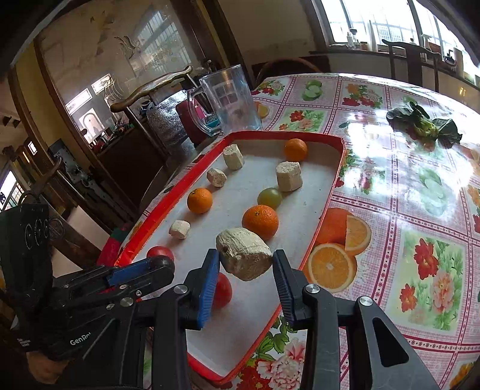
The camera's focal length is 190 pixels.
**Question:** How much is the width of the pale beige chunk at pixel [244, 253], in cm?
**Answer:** 3.1 centimetres.

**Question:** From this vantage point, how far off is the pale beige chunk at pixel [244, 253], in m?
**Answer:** 0.111 metres.

